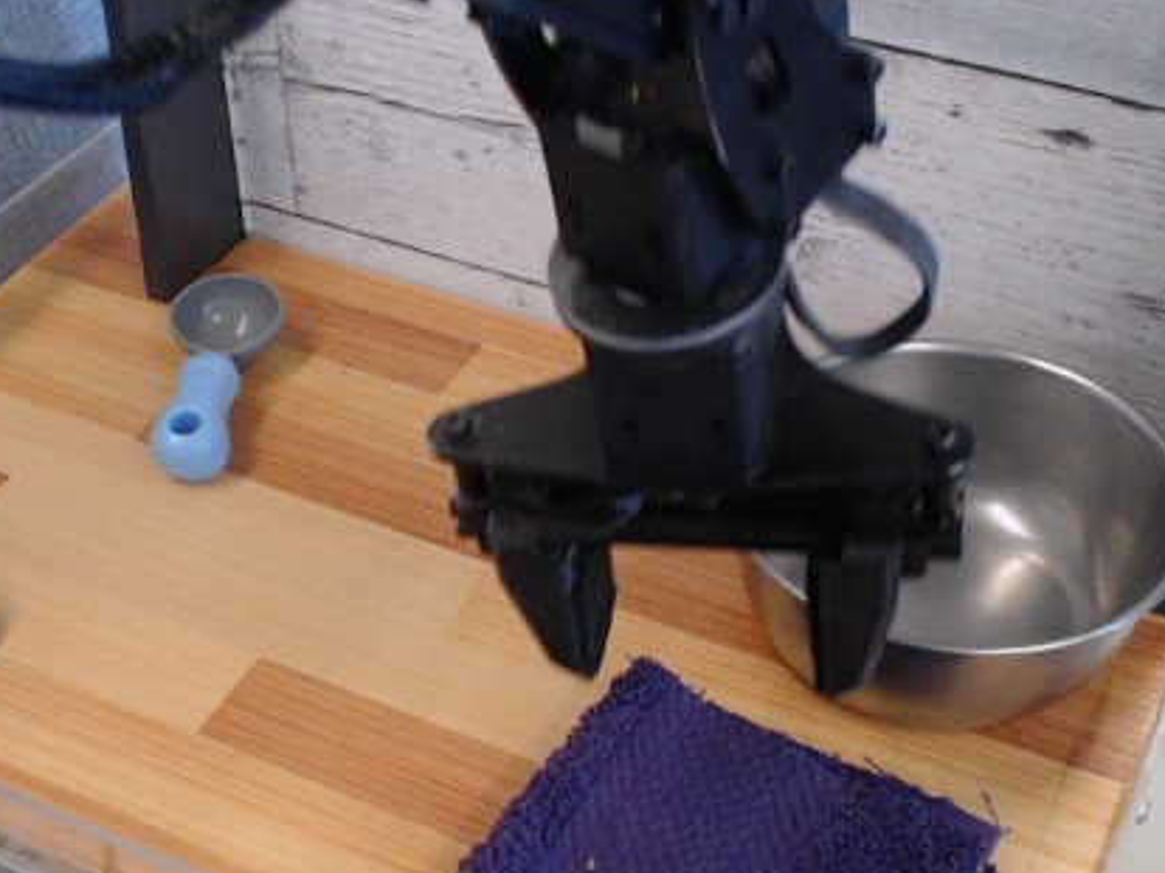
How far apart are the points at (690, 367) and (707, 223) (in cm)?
3.1
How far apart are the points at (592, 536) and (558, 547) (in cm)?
1.2
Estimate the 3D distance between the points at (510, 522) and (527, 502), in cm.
0.5
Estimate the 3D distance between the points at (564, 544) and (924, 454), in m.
0.072
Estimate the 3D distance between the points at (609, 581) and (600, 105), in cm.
14.0
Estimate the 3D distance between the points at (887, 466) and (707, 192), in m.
0.071
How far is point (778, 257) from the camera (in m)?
0.281
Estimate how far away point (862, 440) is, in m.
0.314
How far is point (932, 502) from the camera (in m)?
0.318
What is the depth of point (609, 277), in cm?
28.2
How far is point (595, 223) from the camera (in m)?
0.274
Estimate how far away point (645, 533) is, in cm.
33.9
